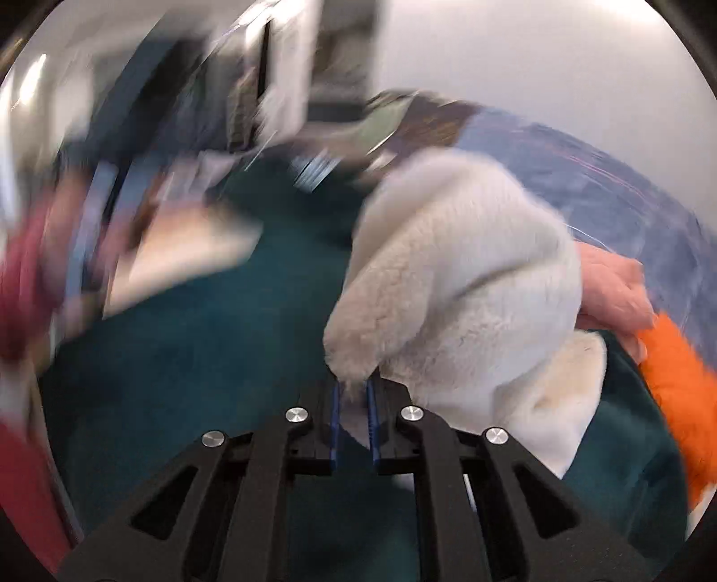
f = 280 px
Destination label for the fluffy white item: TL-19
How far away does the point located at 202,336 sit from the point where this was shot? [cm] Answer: 18.0
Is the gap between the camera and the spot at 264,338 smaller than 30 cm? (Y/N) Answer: Y
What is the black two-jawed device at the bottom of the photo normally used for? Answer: Grasping and holding objects.
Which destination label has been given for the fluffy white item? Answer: The destination label for the fluffy white item is TL-19.
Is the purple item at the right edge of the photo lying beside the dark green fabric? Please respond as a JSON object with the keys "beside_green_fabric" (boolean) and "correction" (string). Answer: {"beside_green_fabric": true, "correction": "The item at the right edge is bright orange, not purple."}
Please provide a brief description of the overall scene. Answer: A piece of soft, white, fluffy material is at the tips of a gripper, above a large expanse of dark green fabric. Other pieces of material in various colours lie behind it and to the right. The left side of the view is heavily blurred, and a pale wall is visible in the background.
